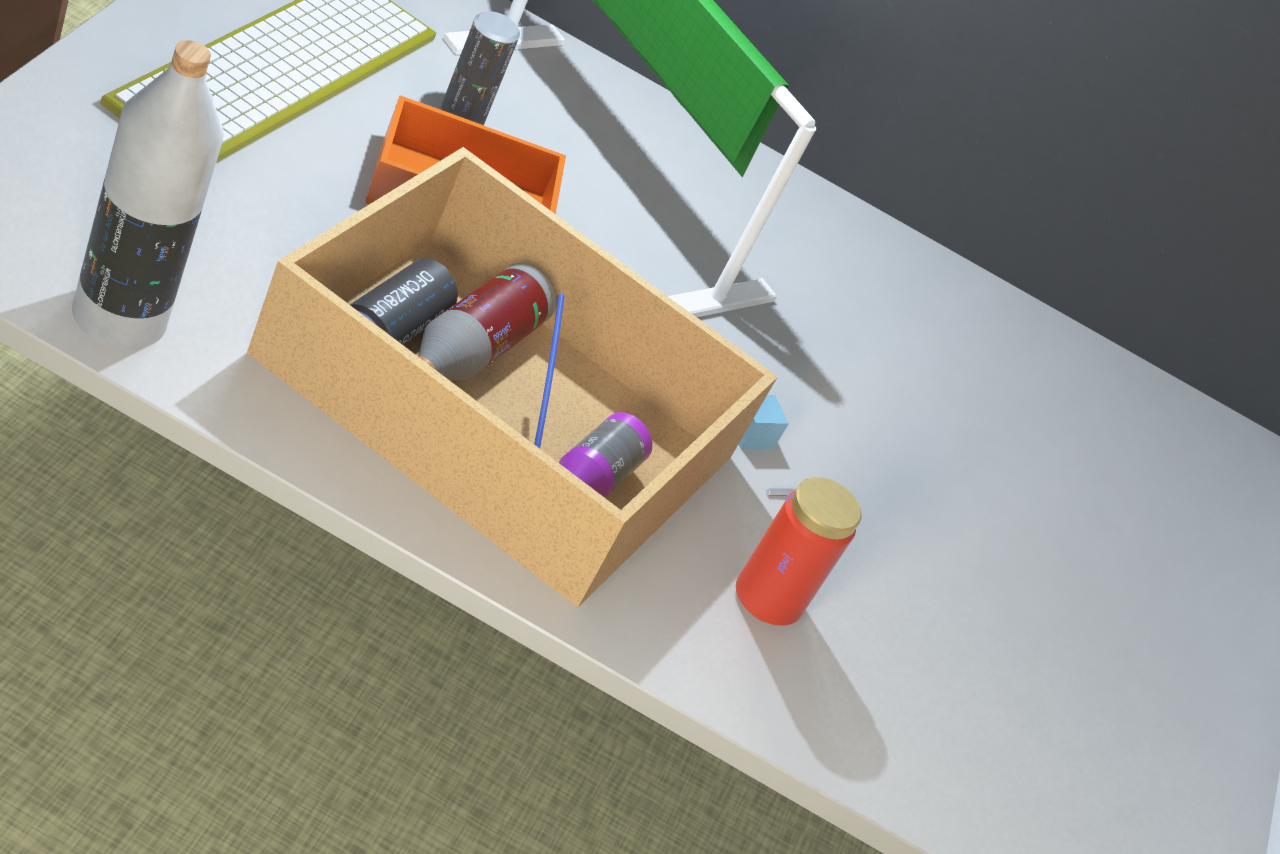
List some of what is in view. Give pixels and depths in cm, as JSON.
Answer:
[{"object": "jar", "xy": [798, 551], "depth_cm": 188.7}]

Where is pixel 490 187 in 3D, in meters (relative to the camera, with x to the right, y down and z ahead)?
(-0.152, -0.243, 2.091)

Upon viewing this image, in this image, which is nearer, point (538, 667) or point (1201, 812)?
point (1201, 812)

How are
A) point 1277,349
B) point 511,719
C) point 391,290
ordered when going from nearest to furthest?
point 391,290, point 1277,349, point 511,719

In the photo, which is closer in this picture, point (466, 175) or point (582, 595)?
point (582, 595)

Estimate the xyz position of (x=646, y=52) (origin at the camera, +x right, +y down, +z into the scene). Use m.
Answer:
(0.007, -0.411, 2.261)

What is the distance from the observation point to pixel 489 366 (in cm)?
206.2

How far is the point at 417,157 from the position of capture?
2.255 meters

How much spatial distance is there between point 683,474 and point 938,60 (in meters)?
0.737

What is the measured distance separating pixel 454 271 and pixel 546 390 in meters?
0.261

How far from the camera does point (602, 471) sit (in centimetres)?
193.9

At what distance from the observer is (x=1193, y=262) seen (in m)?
2.421

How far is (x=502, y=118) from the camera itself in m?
2.370

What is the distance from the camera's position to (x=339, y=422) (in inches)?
76.05

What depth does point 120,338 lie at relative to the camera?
1887mm

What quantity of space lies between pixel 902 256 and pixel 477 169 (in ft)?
2.034

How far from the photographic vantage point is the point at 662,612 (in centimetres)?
191.8

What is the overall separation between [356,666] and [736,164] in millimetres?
993
